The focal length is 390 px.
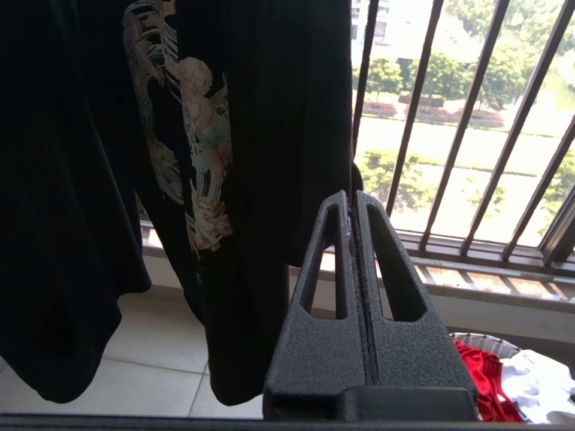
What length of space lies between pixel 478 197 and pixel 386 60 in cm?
47.4

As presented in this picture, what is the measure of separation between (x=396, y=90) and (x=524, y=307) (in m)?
0.76

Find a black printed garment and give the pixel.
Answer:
(111, 149)

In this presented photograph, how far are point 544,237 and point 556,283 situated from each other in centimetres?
14.1

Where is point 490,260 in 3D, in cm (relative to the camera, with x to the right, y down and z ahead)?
(60.2, 13.2, 112.4)

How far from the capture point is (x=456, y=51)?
2.703 ft

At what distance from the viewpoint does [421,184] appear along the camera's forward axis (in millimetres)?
1070

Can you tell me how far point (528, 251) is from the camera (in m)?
1.16

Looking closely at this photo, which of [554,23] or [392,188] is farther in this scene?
[392,188]

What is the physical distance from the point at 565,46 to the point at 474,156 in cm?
30.0

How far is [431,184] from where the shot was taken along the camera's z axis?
1.06 metres

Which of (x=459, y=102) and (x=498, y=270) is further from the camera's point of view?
(x=498, y=270)

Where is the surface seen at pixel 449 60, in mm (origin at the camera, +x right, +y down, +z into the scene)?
(355, -341, 840)

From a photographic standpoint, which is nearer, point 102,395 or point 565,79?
point 565,79

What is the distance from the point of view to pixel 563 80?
2.716ft

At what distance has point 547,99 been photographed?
86.0 cm

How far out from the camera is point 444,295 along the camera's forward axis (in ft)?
3.74

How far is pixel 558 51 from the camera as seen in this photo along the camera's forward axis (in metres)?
0.79
